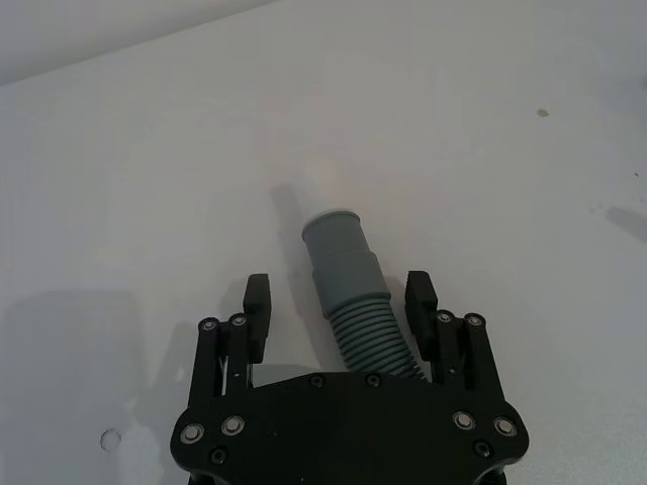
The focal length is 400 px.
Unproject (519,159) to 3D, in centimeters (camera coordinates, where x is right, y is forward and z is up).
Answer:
(9.9, 20.0, 4.3)

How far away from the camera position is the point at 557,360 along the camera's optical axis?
149mm

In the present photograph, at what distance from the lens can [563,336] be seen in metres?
0.15

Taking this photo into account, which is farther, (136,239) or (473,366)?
(136,239)

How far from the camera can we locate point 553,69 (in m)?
0.23

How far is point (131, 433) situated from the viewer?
15.1 centimetres

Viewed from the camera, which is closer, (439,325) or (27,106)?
(439,325)

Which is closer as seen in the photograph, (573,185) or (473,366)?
(473,366)

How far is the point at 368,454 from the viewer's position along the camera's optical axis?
94 mm

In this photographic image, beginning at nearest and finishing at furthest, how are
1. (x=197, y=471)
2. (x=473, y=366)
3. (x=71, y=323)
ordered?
(x=197, y=471)
(x=473, y=366)
(x=71, y=323)

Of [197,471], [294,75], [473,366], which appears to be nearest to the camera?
[197,471]

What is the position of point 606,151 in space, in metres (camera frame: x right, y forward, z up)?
(0.141, 0.195, 0.046)

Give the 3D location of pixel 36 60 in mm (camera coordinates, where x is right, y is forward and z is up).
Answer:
(-201, 277, 130)

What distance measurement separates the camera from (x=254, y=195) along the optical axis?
8.11 inches

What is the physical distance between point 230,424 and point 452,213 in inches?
5.33

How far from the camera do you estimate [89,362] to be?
0.17 meters

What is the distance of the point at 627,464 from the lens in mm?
130

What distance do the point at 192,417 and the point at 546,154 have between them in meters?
0.20

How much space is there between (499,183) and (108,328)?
19.4 centimetres

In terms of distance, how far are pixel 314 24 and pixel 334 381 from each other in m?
0.25

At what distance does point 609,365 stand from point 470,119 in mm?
136

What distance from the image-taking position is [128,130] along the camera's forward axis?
23.6cm
